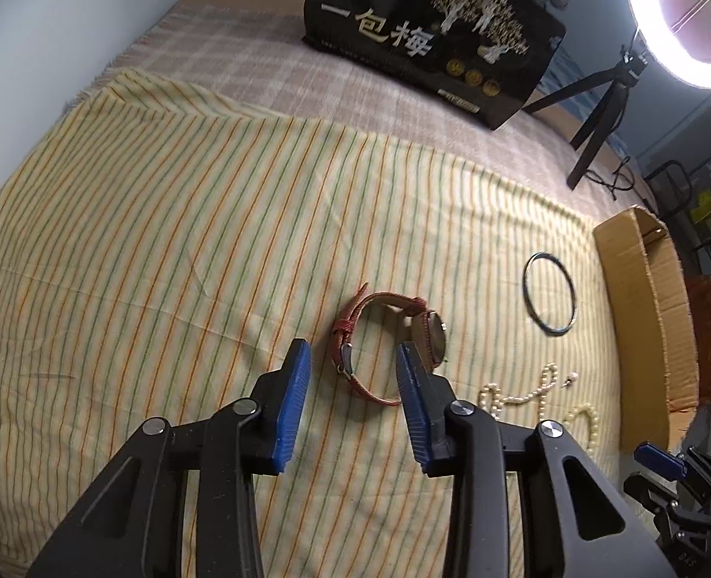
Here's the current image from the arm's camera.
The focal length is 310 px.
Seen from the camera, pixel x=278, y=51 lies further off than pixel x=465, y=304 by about 3.0 centimetres.
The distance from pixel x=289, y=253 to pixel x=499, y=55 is 25.9 centimetres.
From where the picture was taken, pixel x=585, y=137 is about 31.0 centimetres away.
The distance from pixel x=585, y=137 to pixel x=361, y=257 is 40.3 centimetres.
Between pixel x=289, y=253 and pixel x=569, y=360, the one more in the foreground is pixel x=289, y=253.
